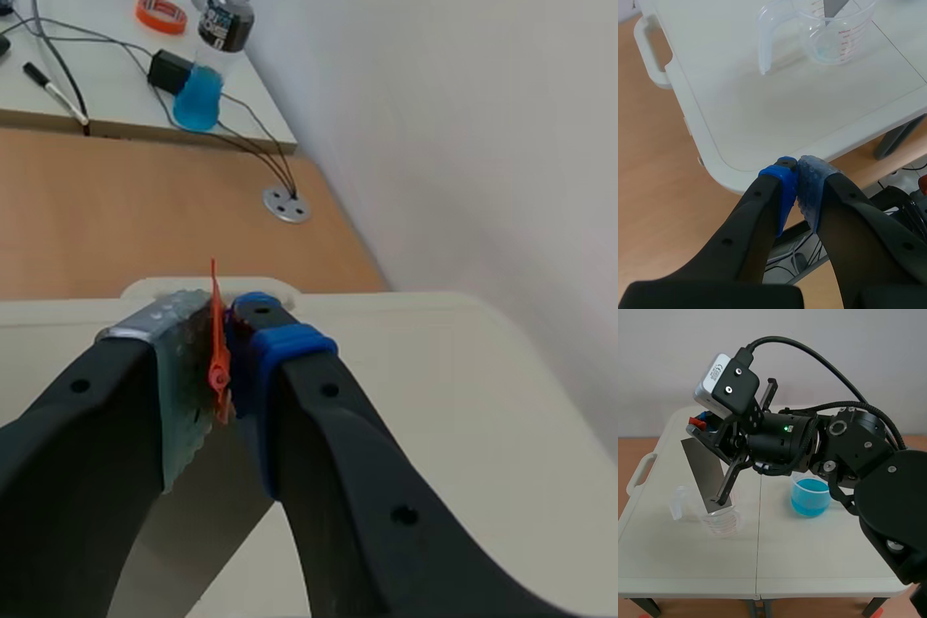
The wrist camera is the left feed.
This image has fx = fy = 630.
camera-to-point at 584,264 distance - 64.4 centimetres.
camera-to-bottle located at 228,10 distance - 80.0 centimetres.
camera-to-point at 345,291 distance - 84.1 centimetres.
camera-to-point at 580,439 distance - 48.7 centimetres.
